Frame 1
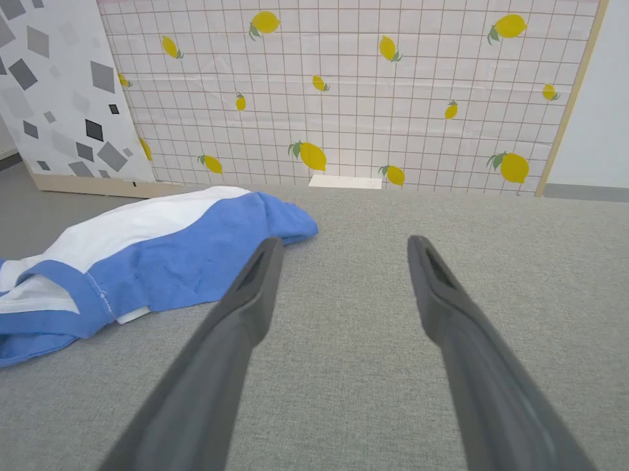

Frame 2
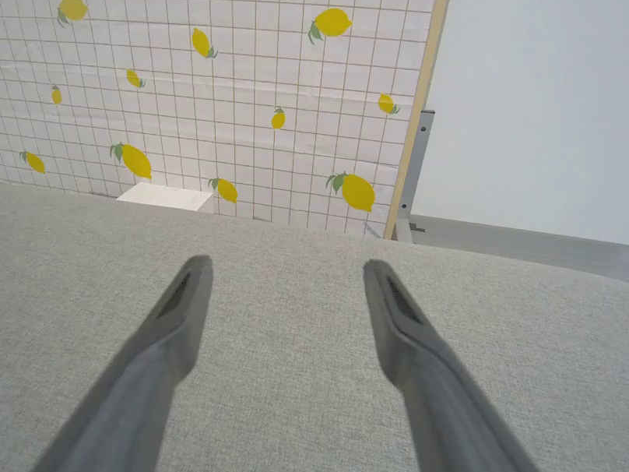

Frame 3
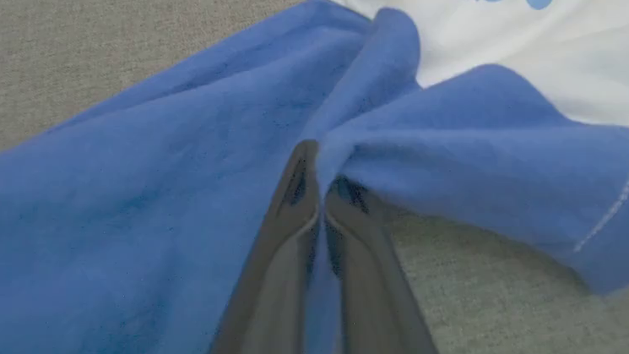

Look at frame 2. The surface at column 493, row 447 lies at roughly 0.061m from the camera.
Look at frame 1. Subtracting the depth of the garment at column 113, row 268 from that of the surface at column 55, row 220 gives 0.840m.
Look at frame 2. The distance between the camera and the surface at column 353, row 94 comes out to 0.810m.
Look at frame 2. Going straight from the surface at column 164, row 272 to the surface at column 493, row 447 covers 0.319m.
